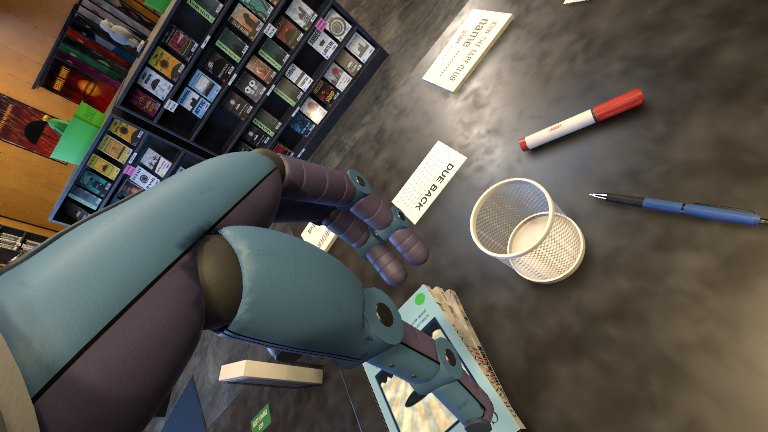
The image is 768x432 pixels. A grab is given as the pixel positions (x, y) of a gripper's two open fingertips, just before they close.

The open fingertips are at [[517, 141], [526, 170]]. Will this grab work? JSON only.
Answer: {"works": false, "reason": "off_balance"}

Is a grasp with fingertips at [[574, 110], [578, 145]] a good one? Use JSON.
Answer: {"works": true}

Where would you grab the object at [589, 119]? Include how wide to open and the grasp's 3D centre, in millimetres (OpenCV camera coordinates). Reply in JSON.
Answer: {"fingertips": [[577, 110], [583, 141]], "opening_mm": 48, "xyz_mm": [235, -108, 437]}

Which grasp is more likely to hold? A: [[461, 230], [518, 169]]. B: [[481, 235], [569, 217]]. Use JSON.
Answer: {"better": "B", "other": "slips"}

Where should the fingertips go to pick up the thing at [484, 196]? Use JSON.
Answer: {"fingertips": [[490, 259], [553, 194]]}

